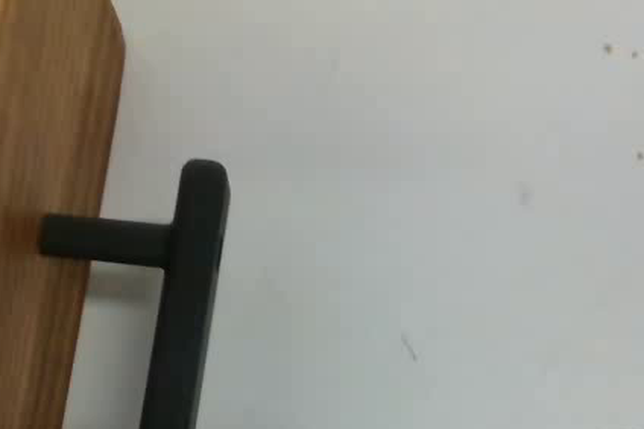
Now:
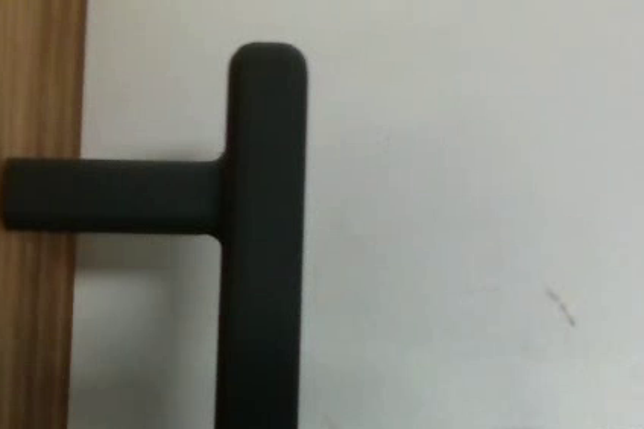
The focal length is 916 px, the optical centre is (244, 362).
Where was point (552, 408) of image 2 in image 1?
[396, 413]
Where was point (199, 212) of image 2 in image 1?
[156, 253]
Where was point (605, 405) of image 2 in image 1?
[431, 414]
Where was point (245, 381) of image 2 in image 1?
[169, 352]
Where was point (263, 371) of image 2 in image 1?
[180, 348]
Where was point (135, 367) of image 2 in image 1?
[120, 360]
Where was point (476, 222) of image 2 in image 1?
[359, 285]
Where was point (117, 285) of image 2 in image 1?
[114, 304]
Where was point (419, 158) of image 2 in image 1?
[326, 239]
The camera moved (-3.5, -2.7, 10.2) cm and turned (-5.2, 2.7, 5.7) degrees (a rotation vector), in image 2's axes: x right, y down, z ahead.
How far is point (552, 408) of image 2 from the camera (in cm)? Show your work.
Match in image 1: (396, 413)
Lens distortion: small
Corrected for the turn = (396, 413) rotated by (5.2, -2.7, -5.7) degrees = (352, 317)
Shift in x = 352 - 552 = -200 px
Pixels from centre = 352 - 244 = 108 px
Depth = (focal length · move right - pixels from centre · move ahead) / shift = (916 · (-3.5) - 108 · 10.2) / (-200) = (-3206 - 1101.6) / (-200) = -4307.6 / (-200) = 21.5 cm
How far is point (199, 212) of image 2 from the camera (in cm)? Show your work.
Match in image 1: (156, 253)
Lens distortion: small
Corrected for the turn = (156, 253) rotated by (5.2, -2.7, -5.7) degrees = (96, 178)
Shift in x = 96 - 199 = -103 px
Pixels from centre = 96 - 244 = -148 px
Depth = (focal length · move right - pixels from centre · move ahead) / shift = (916 · (-3.5) - (-148) · 10.2) / (-103) = (-3206 - (-1509.6)) / (-103) = -1696.4 / (-103) = 16.5 cm
